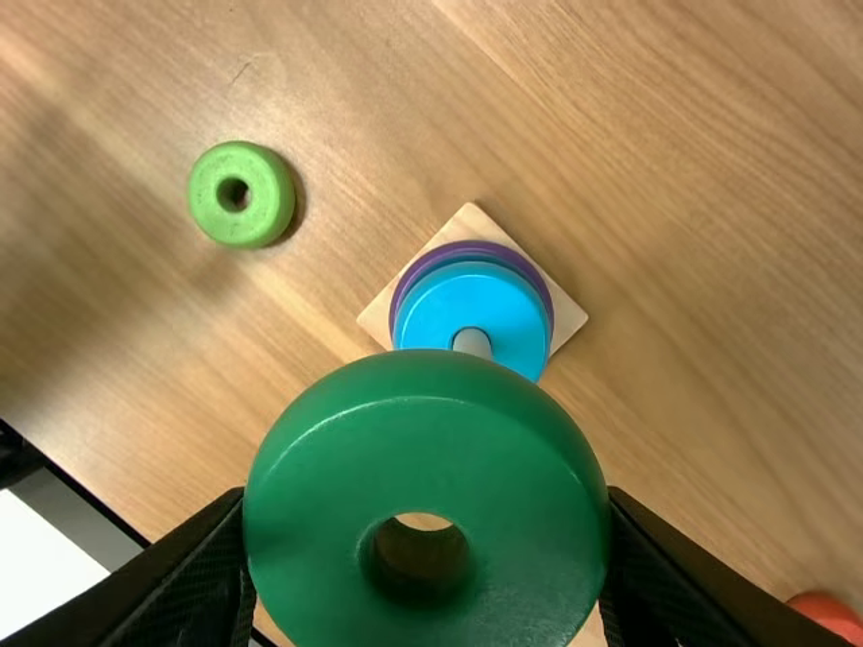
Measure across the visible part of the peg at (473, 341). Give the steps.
Actual size ~ 1.5 cm
Edge pixels: (454, 336), (491, 346)
Apparent size = sqrt((491 - 454)**2 + (346 - 336)**2) = 38 px
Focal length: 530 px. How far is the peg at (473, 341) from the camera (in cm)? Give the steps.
Distance = focal length * actual size / apparent size = 530 * 1.5 / 38 = 20.9 cm
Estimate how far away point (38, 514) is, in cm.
33.3
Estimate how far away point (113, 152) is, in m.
0.278
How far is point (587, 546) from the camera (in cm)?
8.2
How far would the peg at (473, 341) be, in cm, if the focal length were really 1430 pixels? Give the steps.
Distance = focal length * actual size / apparent size = 1430 * 1.5 / 38 = 56.4 cm
